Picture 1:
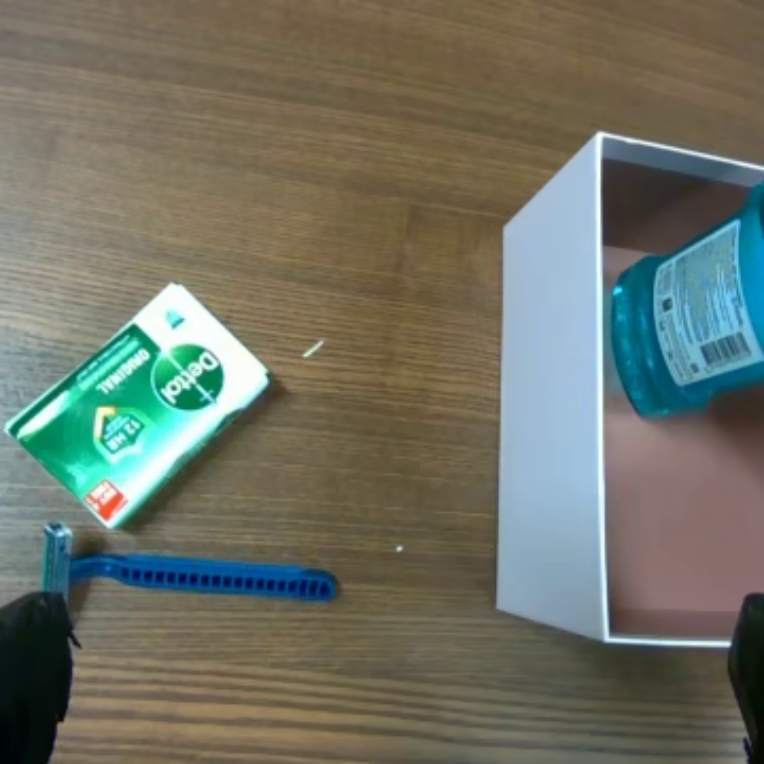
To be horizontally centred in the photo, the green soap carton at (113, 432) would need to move right.
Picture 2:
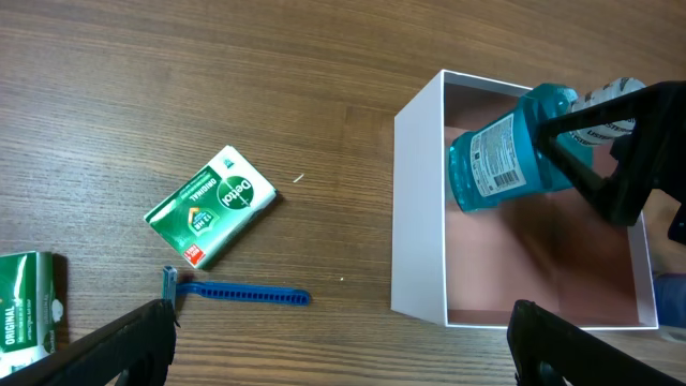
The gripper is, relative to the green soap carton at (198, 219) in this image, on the right.
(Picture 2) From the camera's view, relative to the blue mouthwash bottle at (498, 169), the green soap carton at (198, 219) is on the left.
